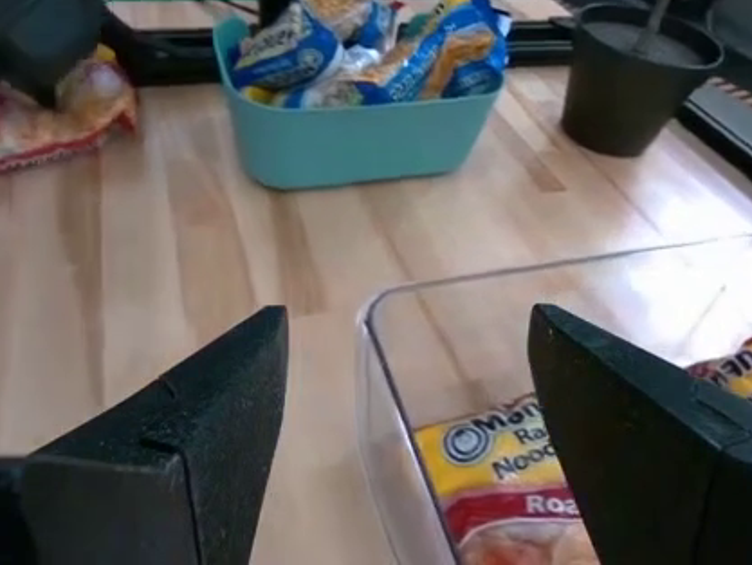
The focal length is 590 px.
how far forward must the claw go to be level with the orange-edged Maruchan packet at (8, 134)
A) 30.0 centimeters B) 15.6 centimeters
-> A
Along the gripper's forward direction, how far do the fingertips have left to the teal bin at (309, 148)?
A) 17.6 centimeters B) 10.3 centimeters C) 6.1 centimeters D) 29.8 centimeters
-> D
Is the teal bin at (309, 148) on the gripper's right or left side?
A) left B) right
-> A
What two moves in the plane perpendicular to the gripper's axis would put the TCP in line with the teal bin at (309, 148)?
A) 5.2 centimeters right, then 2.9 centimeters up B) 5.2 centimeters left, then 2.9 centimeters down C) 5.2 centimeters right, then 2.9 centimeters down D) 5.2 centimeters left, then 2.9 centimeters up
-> B
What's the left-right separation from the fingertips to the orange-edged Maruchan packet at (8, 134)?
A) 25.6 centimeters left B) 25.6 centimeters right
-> A
